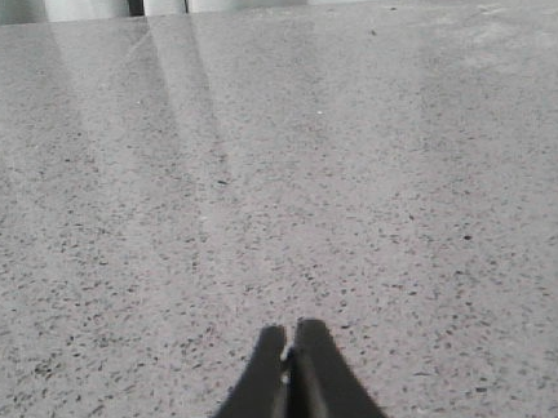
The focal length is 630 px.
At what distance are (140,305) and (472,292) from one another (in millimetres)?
125

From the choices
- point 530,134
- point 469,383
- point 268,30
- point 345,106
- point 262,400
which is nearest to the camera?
point 262,400

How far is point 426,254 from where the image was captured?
0.837 ft

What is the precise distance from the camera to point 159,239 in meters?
0.284

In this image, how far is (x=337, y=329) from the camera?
22.3 cm

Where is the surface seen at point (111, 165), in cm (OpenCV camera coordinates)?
(-9.2, -2.4, 35.4)

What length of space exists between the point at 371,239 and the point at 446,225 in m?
0.033

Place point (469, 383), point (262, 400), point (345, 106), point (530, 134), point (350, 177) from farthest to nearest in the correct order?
point (345, 106) → point (530, 134) → point (350, 177) → point (469, 383) → point (262, 400)

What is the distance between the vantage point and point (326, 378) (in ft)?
0.298

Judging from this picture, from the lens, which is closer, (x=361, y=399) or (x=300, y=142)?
(x=361, y=399)

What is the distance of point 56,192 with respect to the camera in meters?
0.332

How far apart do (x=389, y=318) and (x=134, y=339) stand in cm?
9.1

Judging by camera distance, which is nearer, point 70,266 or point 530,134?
point 70,266

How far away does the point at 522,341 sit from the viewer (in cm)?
21.0

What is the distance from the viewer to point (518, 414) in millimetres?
186

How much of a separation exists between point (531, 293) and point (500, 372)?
4.2 centimetres

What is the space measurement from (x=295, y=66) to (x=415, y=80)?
3.77 inches

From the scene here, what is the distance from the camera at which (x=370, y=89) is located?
417 mm

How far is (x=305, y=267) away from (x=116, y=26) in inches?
17.35

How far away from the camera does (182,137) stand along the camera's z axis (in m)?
0.380

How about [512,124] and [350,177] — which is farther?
[512,124]

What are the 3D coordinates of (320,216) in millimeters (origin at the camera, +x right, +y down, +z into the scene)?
(19, 3, 288)

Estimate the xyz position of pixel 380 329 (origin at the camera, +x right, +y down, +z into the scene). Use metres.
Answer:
(0.035, 0.042, 0.221)
